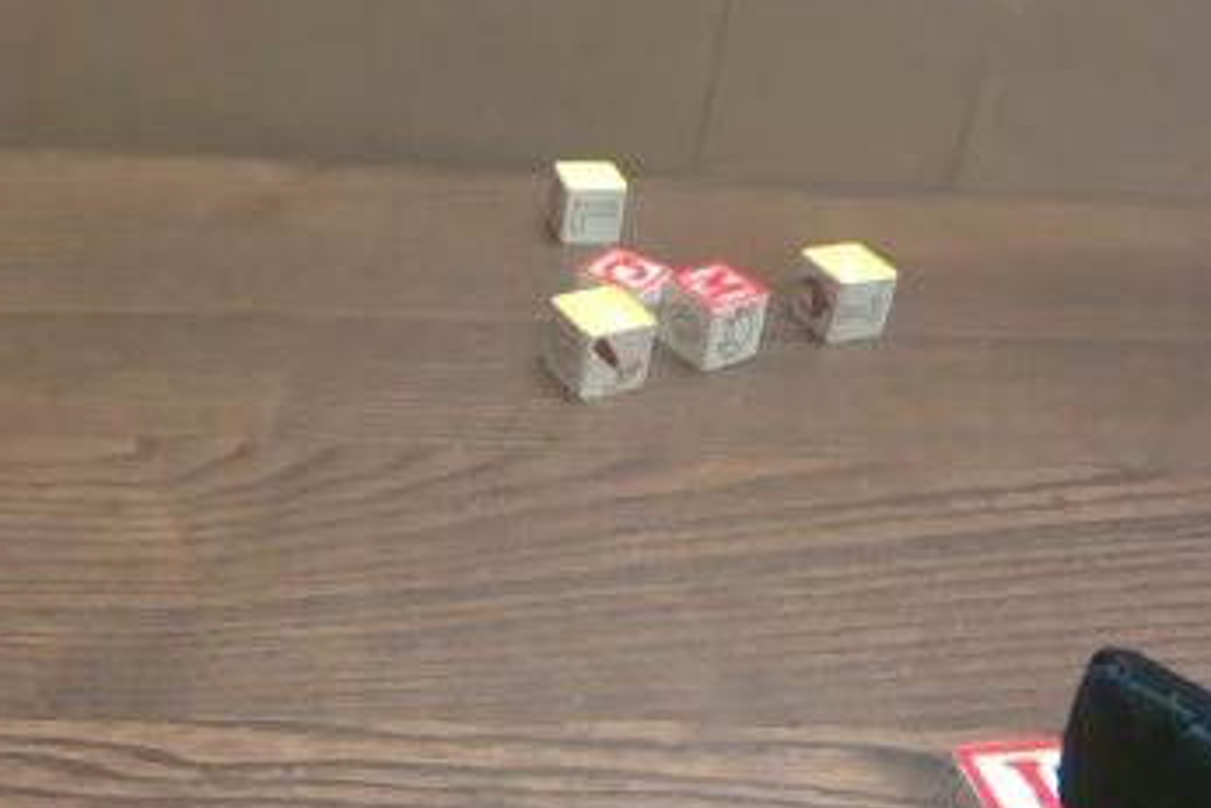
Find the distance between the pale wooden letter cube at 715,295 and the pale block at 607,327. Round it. ~5 cm
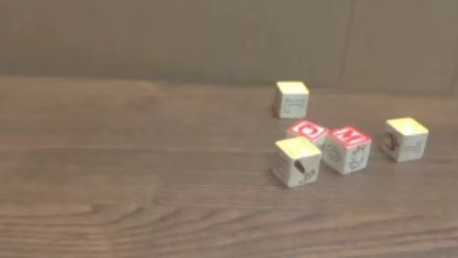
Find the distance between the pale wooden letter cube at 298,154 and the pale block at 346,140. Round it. ~5 cm
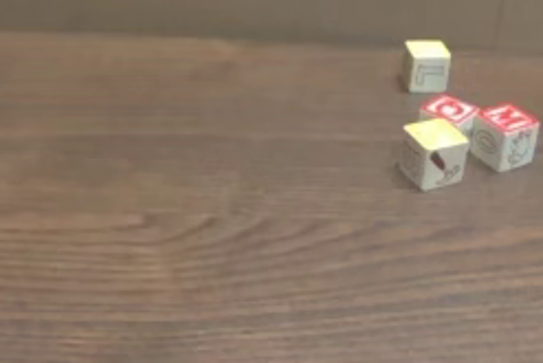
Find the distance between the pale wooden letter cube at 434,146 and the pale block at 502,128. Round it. ~5 cm
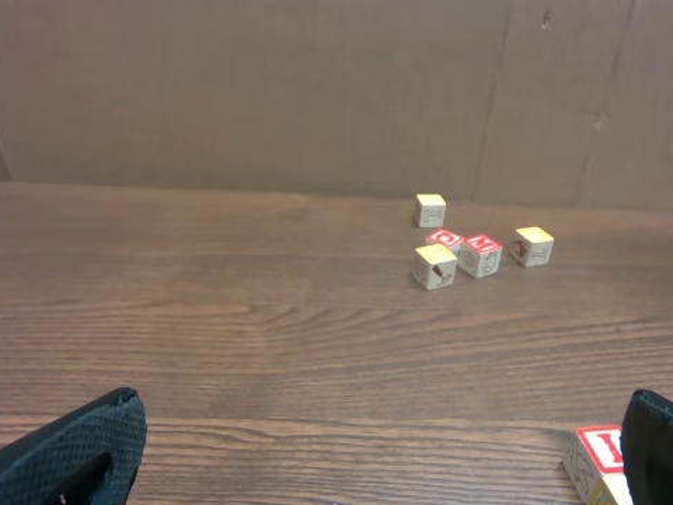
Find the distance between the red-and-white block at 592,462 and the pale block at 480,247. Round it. ~24 cm
